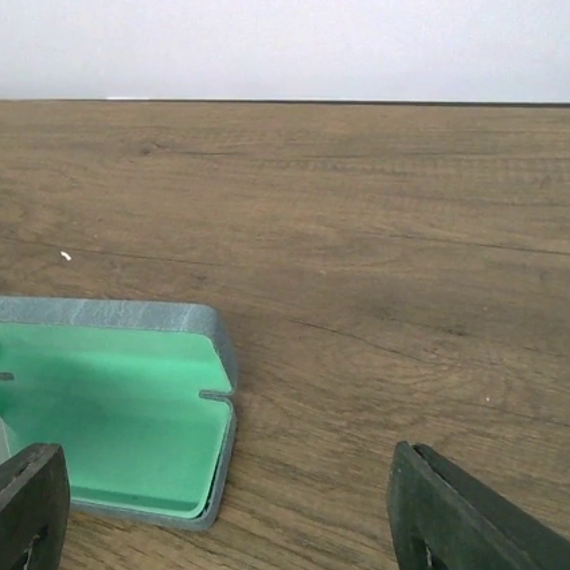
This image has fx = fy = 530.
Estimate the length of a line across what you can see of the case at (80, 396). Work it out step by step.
Real size ≈ 10.3 cm
Edge pixels: (76, 507), (84, 300)
Apparent size = sqrt((84 - 76)^2 + (507 - 300)^2) = 207 px
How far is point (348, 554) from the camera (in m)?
0.232
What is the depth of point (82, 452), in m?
0.295
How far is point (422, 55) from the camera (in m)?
0.463
